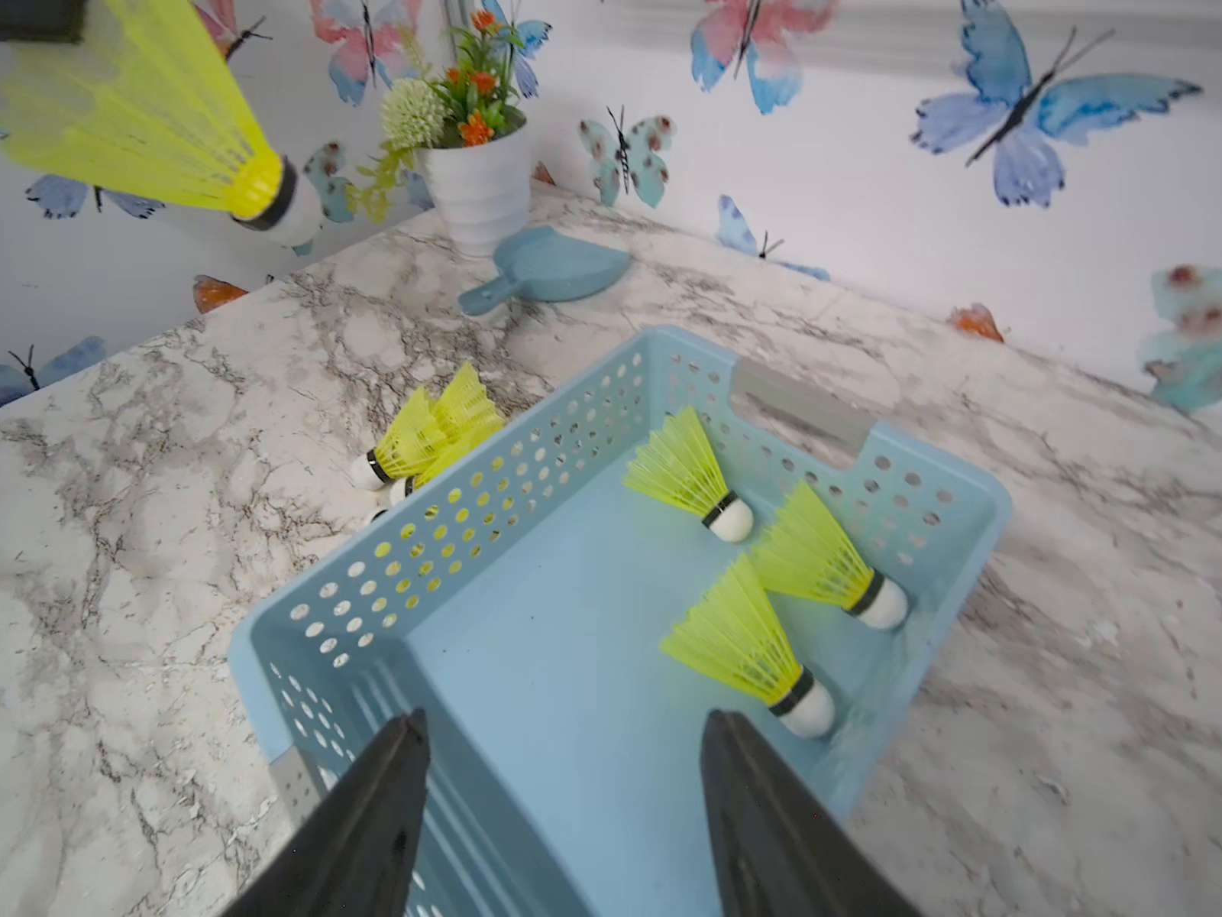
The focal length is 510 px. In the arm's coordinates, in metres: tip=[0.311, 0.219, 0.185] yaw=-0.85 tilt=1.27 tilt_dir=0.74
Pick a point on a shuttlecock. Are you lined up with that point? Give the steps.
Shuttlecock: at (728, 638)
Going straight down, the gripper lands at: (582, 902)
Error right in the image ≈ 0.072 m
Error up in the image ≈ 0.083 m
Image right, in the arm's axes = (cos(yaw), sin(yaw)) = (cos(-0.85), sin(-0.85)) = (0.660, -0.751)
Image up, in the arm's axes = (-sin(yaw), cos(yaw)) = (0.751, 0.660)
Move = error right · image right + error up · image up = 0.072 · (0.660, -0.751) + 0.083 · (0.751, 0.660) = (0.110, 0.001) m
New position = tip + move = (0.311, 0.219) + (0.110, 0.001) = (0.421, 0.220) m
Distance to move = √(0.110² + 0.001²) = 0.110 m
Lined up (within 0.02 m)? 0.110 ≥ 0.02, so no
